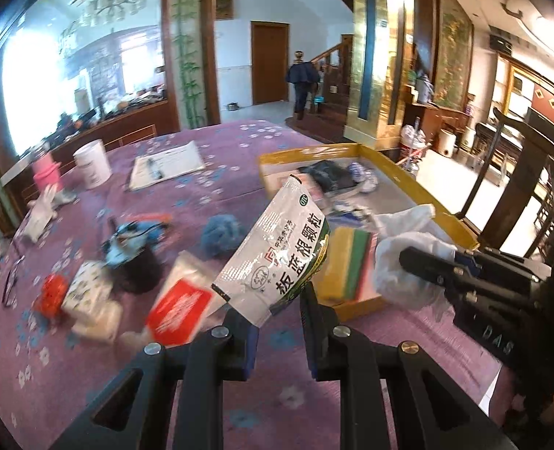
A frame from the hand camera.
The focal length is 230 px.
depth check: the purple flowered tablecloth at x=258, y=403 beyond the blue scrubby ball at x=220, y=234? (yes/no)
Answer: No.
Can you see whether the point at x=157, y=123 or the point at x=330, y=207 is farther from the camera?
Answer: The point at x=157, y=123.
What distance separates the point at x=233, y=269 from the camera in centimetres?
Answer: 8.1 cm.
